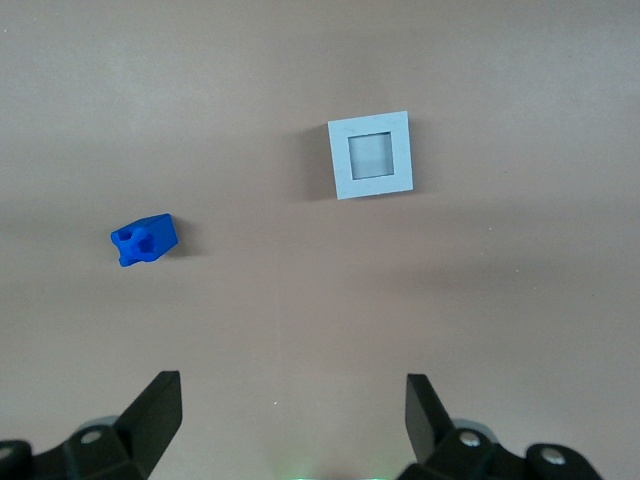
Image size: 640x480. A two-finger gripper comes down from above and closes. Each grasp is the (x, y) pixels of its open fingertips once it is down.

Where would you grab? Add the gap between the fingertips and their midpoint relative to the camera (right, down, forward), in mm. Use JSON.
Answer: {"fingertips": [[112, 225], [170, 255]], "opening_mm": 81, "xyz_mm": [-234, 0, 491]}

